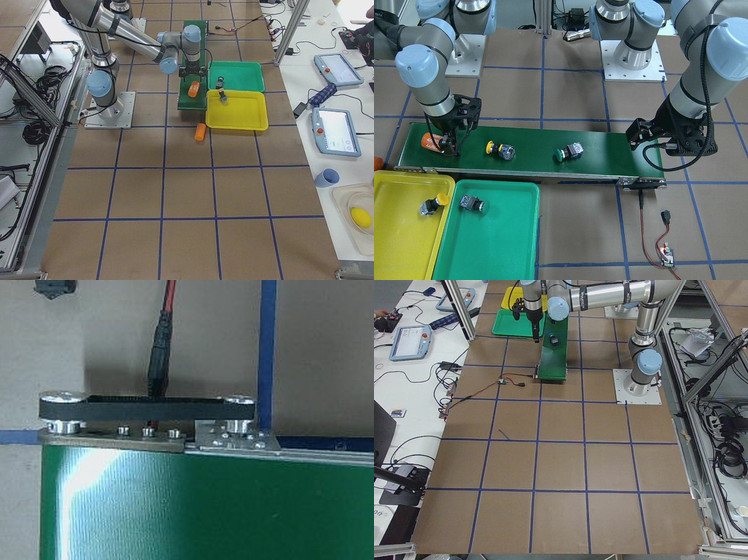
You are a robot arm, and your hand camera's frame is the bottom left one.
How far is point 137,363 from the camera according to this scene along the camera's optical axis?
38.7cm

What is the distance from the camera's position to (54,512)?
334 mm

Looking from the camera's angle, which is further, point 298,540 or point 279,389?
point 279,389

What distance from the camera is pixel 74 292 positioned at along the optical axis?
1.248 ft

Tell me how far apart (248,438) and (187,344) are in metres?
0.08

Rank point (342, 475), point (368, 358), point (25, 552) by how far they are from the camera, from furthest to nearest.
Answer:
point (25, 552), point (368, 358), point (342, 475)

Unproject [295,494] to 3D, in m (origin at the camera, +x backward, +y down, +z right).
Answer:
(-0.326, 0.042, 0.062)

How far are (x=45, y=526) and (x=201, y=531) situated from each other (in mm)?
89

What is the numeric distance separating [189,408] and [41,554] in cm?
11.9

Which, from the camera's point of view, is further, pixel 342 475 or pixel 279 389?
pixel 279 389

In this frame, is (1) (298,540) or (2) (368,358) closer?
(1) (298,540)

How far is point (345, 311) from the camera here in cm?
37.6

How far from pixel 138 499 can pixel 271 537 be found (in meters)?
0.08

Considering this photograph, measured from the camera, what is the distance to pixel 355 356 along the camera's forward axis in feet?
1.25

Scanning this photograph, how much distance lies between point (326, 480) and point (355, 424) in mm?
82

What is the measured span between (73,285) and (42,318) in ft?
0.10

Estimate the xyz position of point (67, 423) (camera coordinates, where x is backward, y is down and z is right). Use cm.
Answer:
(-32.8, 0.2, -6.5)

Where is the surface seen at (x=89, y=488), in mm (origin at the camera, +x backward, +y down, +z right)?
(-330, 38, -54)

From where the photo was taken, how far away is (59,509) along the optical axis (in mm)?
334

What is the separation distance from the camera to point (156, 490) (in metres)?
0.33

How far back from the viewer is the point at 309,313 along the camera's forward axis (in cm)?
37.7

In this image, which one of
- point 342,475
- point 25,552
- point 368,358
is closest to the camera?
point 342,475

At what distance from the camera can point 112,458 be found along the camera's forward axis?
32.7 centimetres
